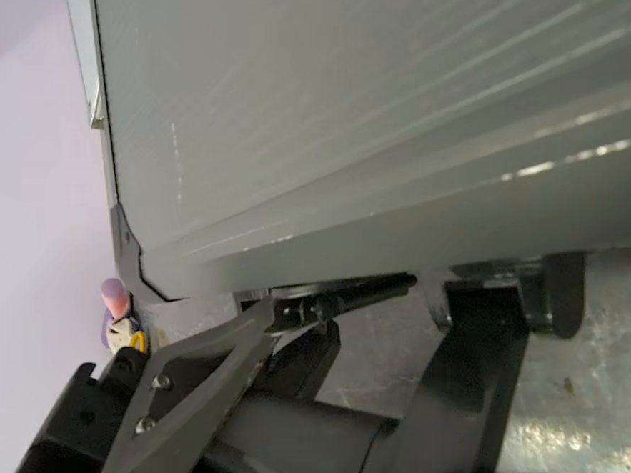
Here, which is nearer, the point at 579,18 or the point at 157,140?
the point at 579,18

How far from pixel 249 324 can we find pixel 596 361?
11.8 centimetres

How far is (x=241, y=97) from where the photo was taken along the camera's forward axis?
12.1 centimetres

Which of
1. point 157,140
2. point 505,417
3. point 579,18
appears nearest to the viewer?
point 579,18

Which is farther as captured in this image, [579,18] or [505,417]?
[505,417]

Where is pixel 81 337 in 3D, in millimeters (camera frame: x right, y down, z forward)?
(-348, 142, 772)

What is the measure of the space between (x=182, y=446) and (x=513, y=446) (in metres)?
0.121

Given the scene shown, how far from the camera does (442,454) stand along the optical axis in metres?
0.096

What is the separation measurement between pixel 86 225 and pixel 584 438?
2.571 ft

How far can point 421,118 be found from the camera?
0.235ft

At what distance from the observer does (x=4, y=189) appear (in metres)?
0.751

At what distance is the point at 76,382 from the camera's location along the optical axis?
195 millimetres

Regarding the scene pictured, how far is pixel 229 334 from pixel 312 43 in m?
0.114

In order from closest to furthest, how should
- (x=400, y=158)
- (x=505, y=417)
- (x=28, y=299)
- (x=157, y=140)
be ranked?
(x=400, y=158) → (x=505, y=417) → (x=157, y=140) → (x=28, y=299)

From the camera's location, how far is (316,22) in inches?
3.57

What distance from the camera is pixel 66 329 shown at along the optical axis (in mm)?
765

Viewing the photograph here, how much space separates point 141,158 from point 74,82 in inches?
27.94

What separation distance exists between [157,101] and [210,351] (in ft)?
0.287

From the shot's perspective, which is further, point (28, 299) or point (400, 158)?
point (28, 299)

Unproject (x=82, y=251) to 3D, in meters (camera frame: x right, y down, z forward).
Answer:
(-0.353, 0.022, 0.788)

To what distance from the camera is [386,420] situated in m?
0.114

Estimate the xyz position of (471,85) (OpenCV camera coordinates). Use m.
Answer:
(0.021, -0.019, 0.063)

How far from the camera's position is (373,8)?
0.078 m
